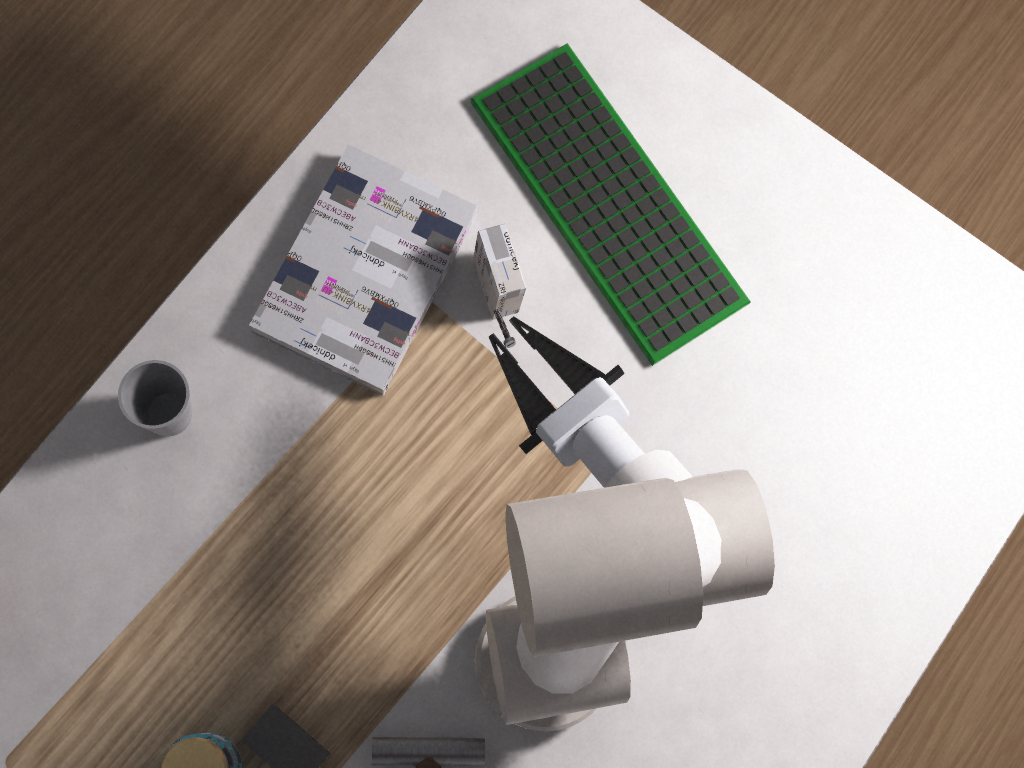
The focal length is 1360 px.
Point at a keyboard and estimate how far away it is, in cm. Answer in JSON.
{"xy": [610, 203], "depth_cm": 148.3}
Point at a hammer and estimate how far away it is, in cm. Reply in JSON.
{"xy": [428, 751], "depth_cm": 132.4}
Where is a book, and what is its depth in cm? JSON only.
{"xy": [364, 270], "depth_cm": 142.9}
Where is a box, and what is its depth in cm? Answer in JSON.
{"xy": [499, 271], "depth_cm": 137.7}
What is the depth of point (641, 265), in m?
1.469
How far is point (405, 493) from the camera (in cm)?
140.7
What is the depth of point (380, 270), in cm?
143.0
